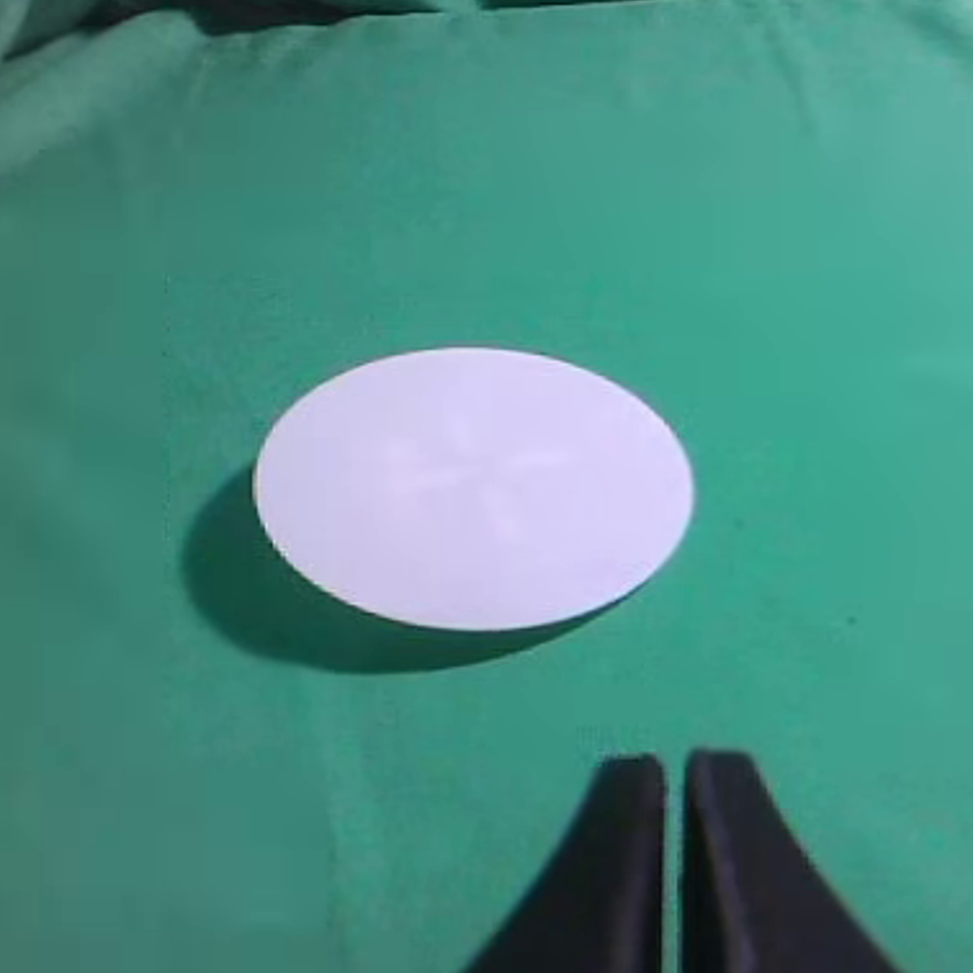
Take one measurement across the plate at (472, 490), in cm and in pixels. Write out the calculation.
Physical span: about 11.8 cm
Edge pixels: (253, 489), (693, 489)
Span in pixels = 693 - 253 = 440 px
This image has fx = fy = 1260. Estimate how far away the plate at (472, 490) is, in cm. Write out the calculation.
Depth = focal length * physical span / span in pixels = 1260 * 11.8 / 440 = 33.8 cm
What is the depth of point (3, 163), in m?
0.529
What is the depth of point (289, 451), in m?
0.351
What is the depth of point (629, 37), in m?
0.628
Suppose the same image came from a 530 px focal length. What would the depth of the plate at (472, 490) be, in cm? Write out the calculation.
Depth = focal length * physical span / span in pixels = 530 * 11.8 / 440 = 14.2 cm
